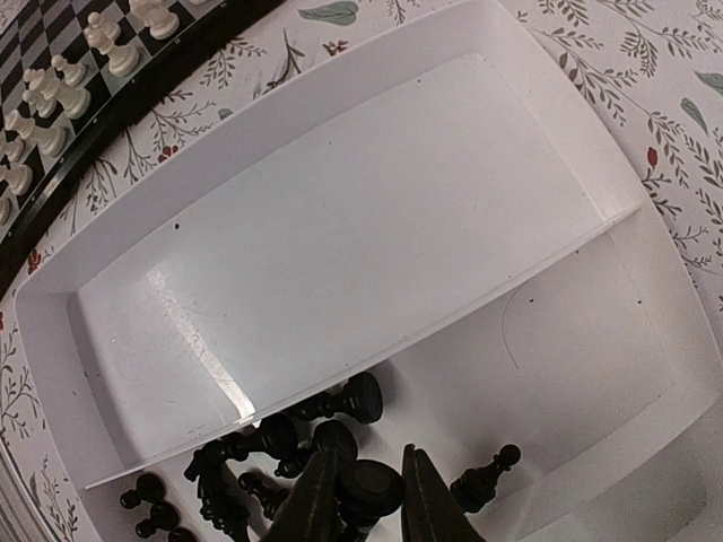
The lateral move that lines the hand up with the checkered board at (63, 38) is 22.2 centimeters left.
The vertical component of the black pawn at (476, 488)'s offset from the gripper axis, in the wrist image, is 3.8 centimeters down.
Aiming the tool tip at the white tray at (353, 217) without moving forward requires 0.5 centimeters left and 4.0 centimeters up.
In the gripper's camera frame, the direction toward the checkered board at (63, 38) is up.
